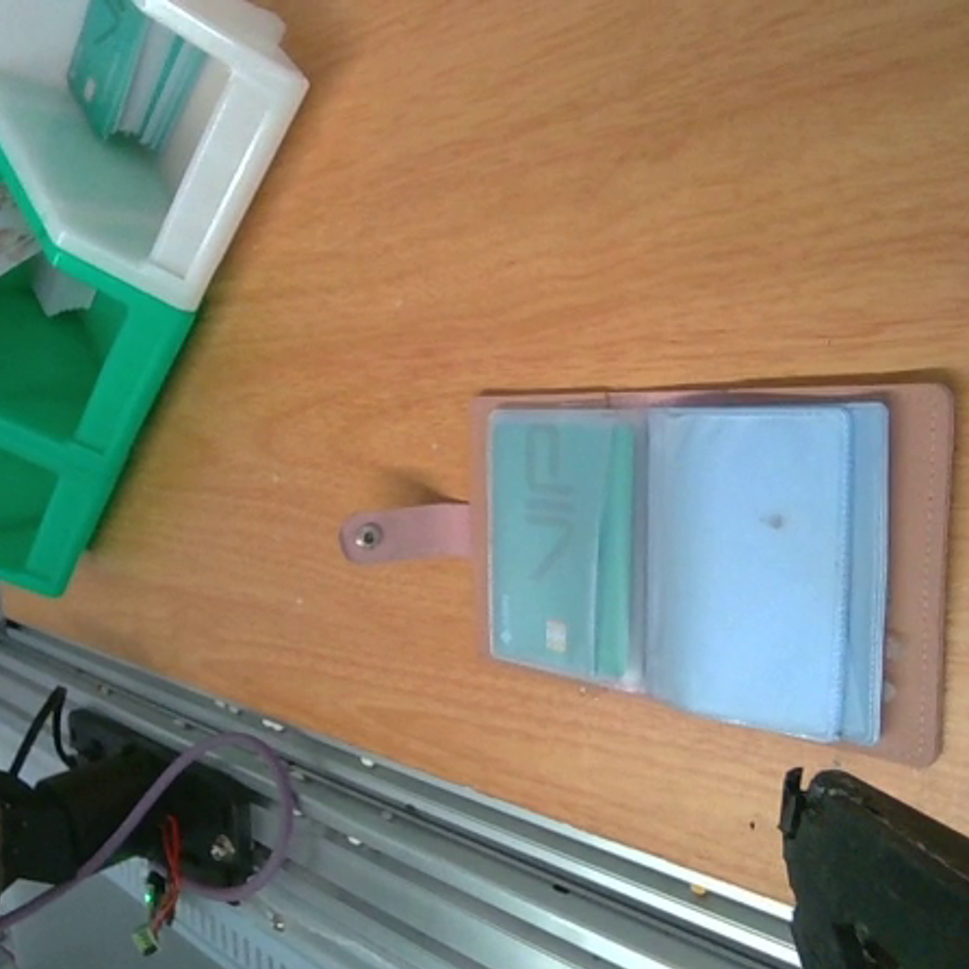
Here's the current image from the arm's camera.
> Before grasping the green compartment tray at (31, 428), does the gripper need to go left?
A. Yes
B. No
A. Yes
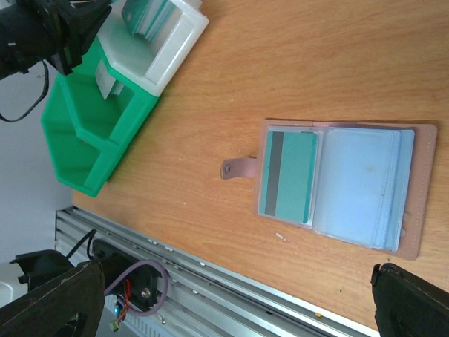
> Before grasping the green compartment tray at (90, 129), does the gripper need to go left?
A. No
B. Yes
B. Yes
